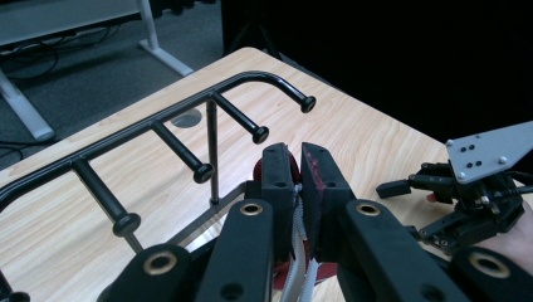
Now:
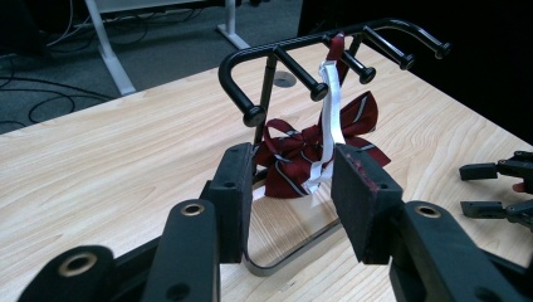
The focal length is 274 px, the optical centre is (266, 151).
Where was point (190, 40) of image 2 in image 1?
[110, 63]
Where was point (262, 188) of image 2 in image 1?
hidden
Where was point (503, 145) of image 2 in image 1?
[416, 148]
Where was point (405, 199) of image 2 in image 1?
hidden
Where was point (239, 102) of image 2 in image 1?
moved
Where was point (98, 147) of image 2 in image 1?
out of view
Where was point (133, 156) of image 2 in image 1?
out of view
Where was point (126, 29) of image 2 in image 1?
[31, 60]
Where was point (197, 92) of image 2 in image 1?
hidden
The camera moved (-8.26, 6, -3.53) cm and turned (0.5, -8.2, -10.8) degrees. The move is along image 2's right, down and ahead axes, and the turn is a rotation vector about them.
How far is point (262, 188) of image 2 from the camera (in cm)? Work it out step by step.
Same point in image 1: hidden, so can't triangulate
Estimated depth ≈ 32.5 cm
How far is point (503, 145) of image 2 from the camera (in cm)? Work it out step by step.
Same point in image 1: (416, 148)
Lens distortion: small
With the camera's turn undone = (416, 148) rotated by (-0.5, 8.2, 10.8) degrees = (469, 185)
Parallax in y = 185 - 145 = 40 px
Pixels from centre = 185 - 151 = 34 px
Depth = (focal length · move down - pixels from centre · move ahead) / parallax = (274 · 6 - 34 · (-3.53)) / 40 = (1644 - (-120.02)) / 40 = 1764.02 / 40 = 44.1 cm
